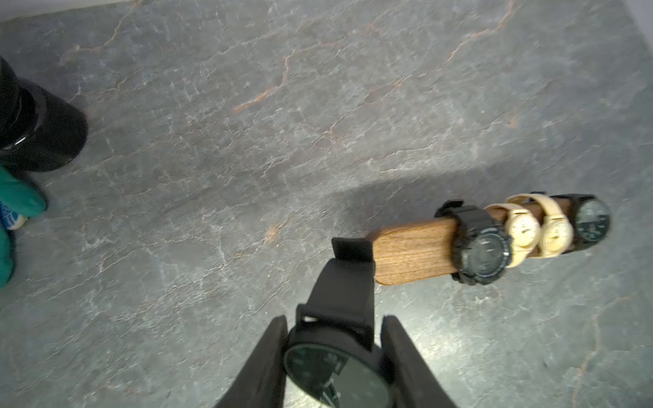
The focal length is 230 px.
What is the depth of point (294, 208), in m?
0.295
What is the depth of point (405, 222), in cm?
30.3
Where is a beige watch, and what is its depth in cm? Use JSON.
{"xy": [522, 225], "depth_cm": 21.8}
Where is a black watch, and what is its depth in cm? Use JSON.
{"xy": [481, 254], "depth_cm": 20.7}
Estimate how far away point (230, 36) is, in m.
0.336
